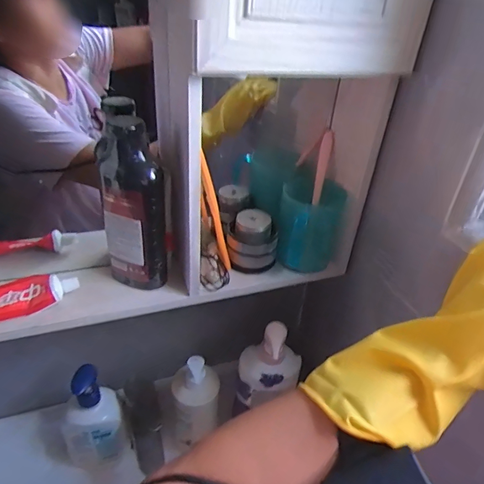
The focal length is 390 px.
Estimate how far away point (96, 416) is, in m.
0.56
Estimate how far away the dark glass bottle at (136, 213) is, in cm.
44.3
